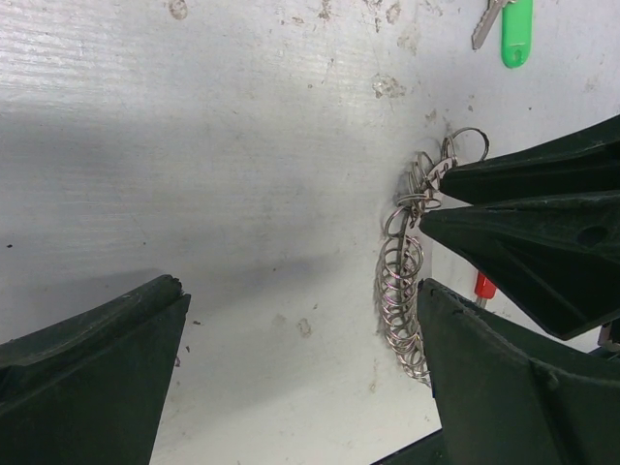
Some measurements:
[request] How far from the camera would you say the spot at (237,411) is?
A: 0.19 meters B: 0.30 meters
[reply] A
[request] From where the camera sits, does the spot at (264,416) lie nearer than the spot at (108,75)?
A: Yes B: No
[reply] B
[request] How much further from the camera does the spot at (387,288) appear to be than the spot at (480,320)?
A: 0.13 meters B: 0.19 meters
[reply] A
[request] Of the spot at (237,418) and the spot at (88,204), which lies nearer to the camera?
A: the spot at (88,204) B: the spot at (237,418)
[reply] A
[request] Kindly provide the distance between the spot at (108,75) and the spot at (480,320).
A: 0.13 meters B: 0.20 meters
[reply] A
